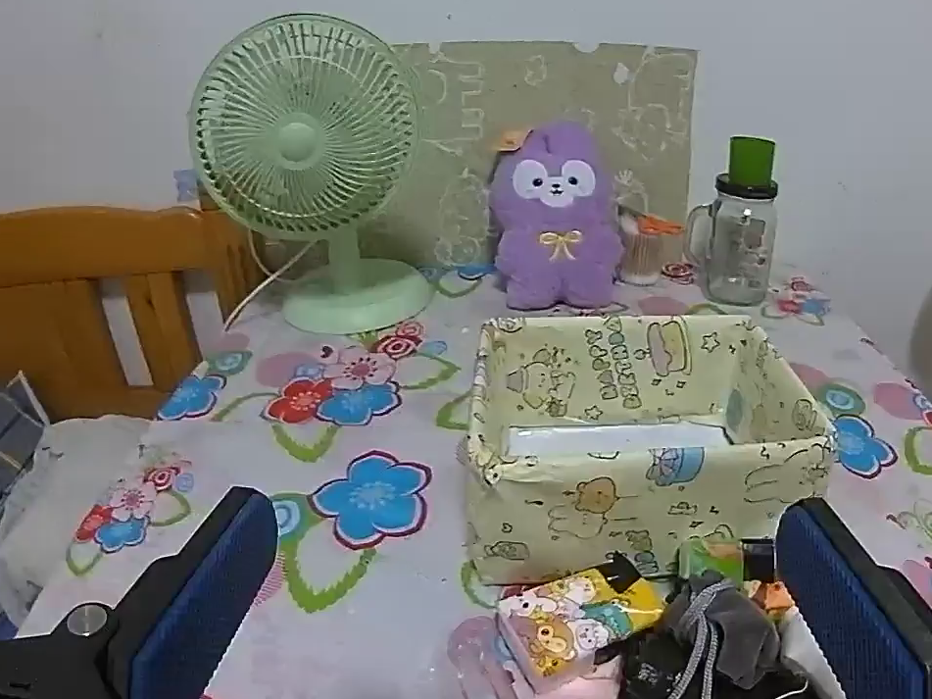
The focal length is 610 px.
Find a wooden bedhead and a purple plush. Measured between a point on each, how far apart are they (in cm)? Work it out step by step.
Wooden bedhead: pixel (18, 278), depth ≈ 70.1 cm
Purple plush: pixel (552, 195), depth ≈ 64.0 cm
Offset across the image ≈ 82.8 cm
Depth offset = 70.1 - 64.0 = 6.1 cm
Total distance = √(offset across the image² + depth offset²) = √(82.8² + 6.1²) = 83.0 cm
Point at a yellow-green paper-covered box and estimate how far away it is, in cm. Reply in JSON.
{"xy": [546, 514], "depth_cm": 28.7}
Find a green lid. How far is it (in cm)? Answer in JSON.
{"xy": [748, 150], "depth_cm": 59.7}
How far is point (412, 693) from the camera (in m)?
0.256
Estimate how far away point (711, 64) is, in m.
0.676
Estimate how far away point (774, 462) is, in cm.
28.0
